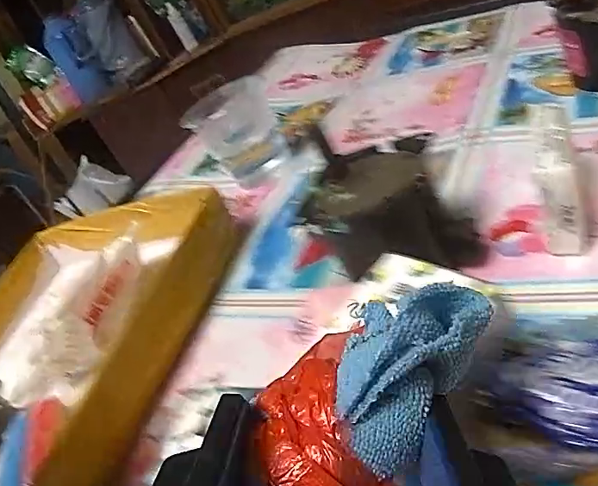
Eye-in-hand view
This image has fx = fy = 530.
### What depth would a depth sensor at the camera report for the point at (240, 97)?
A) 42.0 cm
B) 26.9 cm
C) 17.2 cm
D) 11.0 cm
A)

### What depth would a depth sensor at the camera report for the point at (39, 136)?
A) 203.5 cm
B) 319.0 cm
A)

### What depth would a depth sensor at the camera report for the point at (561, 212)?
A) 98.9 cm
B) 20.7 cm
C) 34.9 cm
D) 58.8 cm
B)

